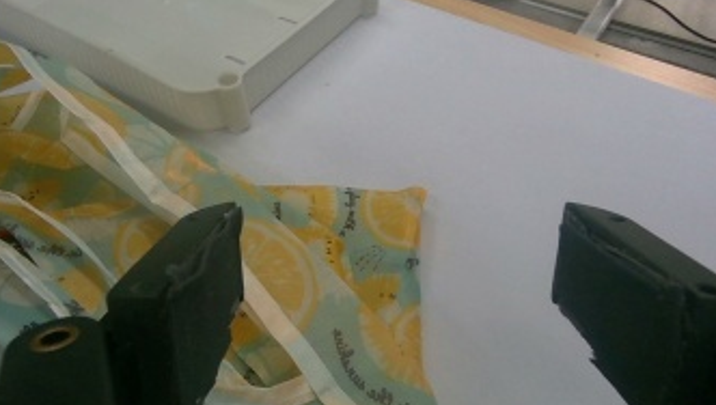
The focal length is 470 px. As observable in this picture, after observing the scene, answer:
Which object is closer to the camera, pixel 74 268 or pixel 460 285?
pixel 74 268

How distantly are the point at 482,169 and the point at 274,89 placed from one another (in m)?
0.151

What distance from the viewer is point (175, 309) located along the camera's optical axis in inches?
2.66

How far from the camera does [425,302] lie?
9.21 inches

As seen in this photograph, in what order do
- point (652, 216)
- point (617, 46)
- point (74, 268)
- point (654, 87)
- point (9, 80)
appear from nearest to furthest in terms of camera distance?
point (74, 268)
point (9, 80)
point (652, 216)
point (654, 87)
point (617, 46)

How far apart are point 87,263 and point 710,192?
32.4cm

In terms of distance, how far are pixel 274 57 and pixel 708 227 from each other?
277 mm

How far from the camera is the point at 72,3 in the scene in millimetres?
403

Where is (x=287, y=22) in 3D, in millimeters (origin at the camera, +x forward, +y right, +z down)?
(383, -57, -147)

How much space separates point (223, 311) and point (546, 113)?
288 millimetres

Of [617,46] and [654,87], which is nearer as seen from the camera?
[654,87]

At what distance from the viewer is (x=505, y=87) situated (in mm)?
333

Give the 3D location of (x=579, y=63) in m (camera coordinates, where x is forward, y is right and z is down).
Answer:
(0.350, 0.166, -0.104)

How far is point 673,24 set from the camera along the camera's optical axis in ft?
4.873

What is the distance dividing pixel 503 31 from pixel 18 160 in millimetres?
351

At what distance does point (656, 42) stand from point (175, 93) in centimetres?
161.3

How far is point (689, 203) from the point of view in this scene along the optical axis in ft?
0.886

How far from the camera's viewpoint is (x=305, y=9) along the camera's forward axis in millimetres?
394

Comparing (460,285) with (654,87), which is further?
(654,87)

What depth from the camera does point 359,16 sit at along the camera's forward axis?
1.244 ft

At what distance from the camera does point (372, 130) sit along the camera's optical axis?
30.8cm

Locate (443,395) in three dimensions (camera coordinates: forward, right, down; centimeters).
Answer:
(20.7, 3.8, 8.6)

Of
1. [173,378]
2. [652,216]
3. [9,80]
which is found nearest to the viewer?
[173,378]
